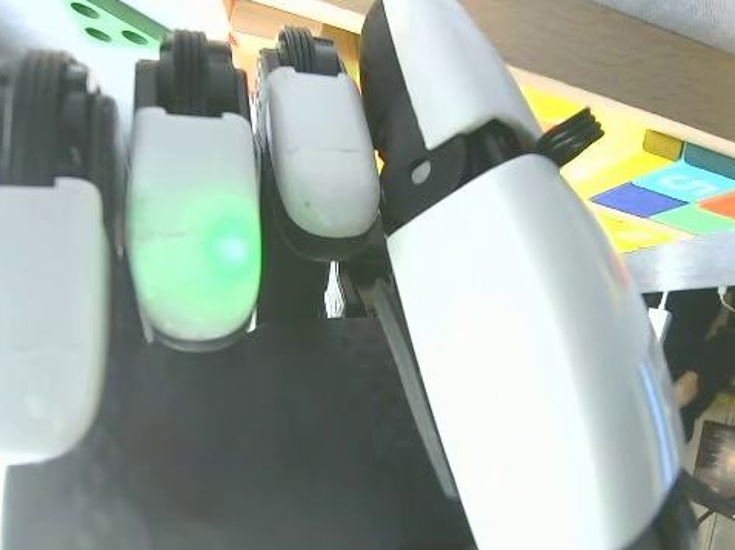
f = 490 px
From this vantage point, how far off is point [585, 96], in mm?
It's roughly 152 mm from the lens.
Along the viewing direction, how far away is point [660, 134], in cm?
16.5 cm or so.
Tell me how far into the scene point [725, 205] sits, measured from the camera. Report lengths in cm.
18.8 cm, roughly.
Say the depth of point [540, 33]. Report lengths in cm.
Somewhere near 14.9 cm.
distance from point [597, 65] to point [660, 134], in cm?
approx 3.7 cm
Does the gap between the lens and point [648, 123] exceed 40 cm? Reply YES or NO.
NO
